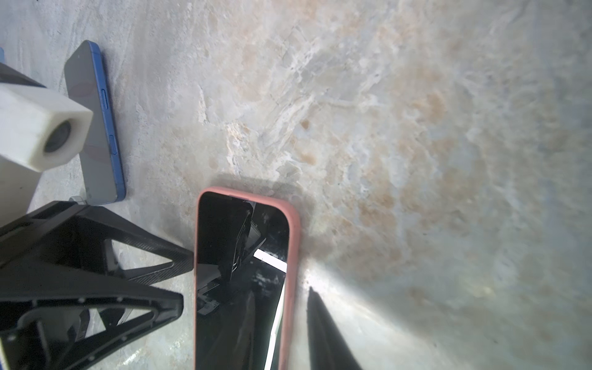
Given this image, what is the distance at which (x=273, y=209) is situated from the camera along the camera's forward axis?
0.112 metres

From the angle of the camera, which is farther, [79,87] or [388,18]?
[79,87]

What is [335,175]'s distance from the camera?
0.106m

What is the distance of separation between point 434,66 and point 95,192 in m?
0.297

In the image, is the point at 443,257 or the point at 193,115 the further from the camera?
the point at 193,115

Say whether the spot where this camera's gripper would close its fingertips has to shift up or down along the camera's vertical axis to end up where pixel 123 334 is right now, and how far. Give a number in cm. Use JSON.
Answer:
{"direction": "down", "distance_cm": 2.8}

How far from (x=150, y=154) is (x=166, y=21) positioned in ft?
0.322

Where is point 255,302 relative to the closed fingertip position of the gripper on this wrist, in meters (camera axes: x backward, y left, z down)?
(-0.030, 0.014, 0.015)

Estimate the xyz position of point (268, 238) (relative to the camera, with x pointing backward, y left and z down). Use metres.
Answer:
(-0.115, 0.007, 0.027)

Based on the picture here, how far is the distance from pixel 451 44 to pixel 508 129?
0.037 metres

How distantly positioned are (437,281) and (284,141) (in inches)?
3.72

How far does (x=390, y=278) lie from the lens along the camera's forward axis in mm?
98

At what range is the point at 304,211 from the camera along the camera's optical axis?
11.6 cm

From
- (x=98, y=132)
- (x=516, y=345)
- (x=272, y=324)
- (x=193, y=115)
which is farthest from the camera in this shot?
(x=98, y=132)

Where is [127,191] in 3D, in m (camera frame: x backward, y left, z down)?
(-0.204, 0.150, 0.005)

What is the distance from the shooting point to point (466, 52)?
79mm

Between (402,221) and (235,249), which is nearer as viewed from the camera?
(402,221)

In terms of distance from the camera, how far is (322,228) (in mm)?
112

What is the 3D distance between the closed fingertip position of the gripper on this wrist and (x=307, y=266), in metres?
0.029

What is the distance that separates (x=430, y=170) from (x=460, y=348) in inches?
2.80

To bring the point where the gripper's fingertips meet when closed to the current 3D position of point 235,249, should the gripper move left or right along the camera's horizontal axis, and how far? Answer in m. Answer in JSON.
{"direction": "left", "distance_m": 0.027}

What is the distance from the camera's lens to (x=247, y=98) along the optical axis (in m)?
0.128

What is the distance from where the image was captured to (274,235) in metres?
0.113

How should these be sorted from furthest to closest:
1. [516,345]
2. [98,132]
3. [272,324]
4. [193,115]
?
1. [98,132]
2. [193,115]
3. [272,324]
4. [516,345]

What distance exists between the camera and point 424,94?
0.282 ft

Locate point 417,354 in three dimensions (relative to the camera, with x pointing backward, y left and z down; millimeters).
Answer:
(-95, -63, 72)

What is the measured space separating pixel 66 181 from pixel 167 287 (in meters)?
0.226
